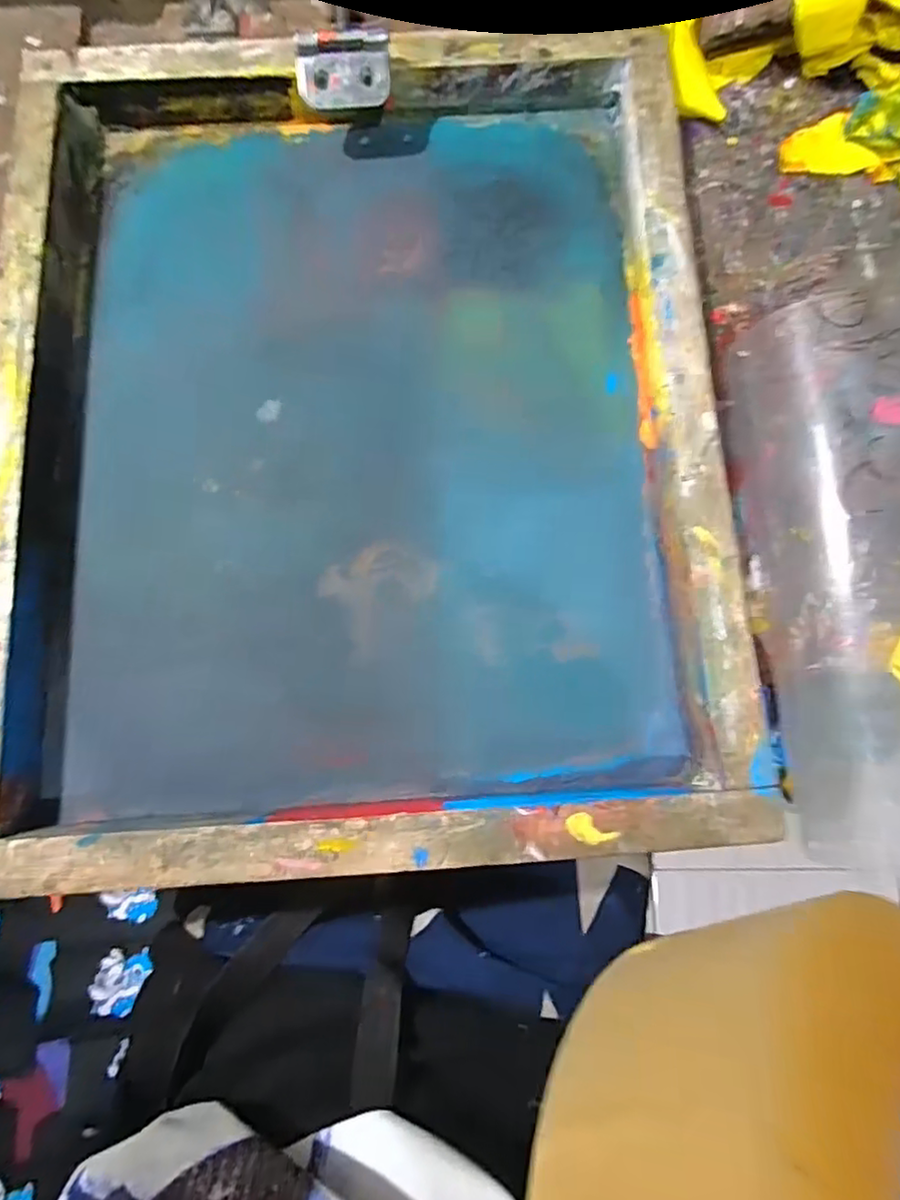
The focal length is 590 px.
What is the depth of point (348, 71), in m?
0.40
